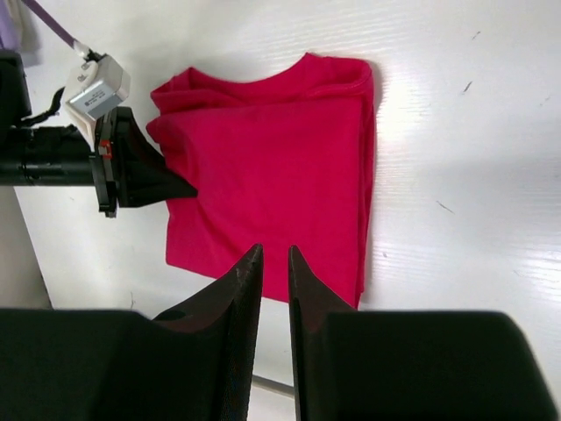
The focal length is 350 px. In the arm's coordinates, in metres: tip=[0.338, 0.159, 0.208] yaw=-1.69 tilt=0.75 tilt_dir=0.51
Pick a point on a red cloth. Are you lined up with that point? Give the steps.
Red cloth: at (275, 151)
Going straight down, the gripper lands at: (386, 176)
Offset right in the picture ≈ -0.104 m
Offset up in the picture ≈ 0.018 m
Picture right, in the arm's axes = (cos(yaw), sin(yaw)) = (cos(-1.69), sin(-1.69)) = (-0.119, -0.993)
Picture up, in the arm's axes = (-sin(yaw), cos(yaw)) = (0.993, -0.119)
Move = offset right · picture right + offset up · picture up = -0.104 · (-0.119, -0.993) + 0.018 · (0.993, -0.119) = (0.030, 0.101) m
Goal = tip + move = (0.338, 0.159) + (0.030, 0.101) = (0.368, 0.260) m
Distance to move = √(0.030² + 0.101²) = 0.105 m
Lined up (within 0.02 m)? 0.105 ≥ 0.02, so no
